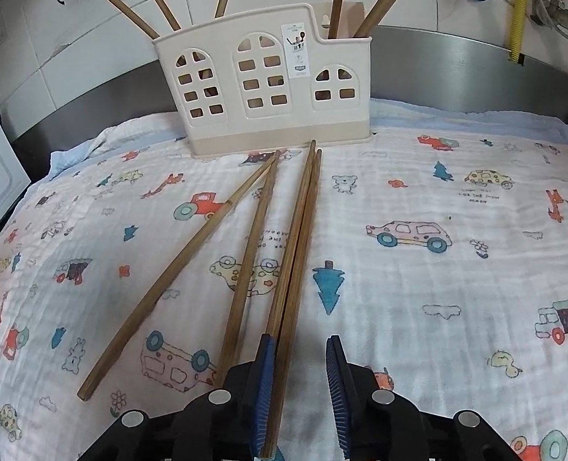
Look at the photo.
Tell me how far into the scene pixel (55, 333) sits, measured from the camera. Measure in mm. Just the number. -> 158
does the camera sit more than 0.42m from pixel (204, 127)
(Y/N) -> N
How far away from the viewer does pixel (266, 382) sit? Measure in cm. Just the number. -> 8.9
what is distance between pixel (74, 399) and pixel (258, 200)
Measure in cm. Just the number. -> 19.4
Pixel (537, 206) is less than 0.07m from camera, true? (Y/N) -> N
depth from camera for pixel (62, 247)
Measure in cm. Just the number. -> 23.3
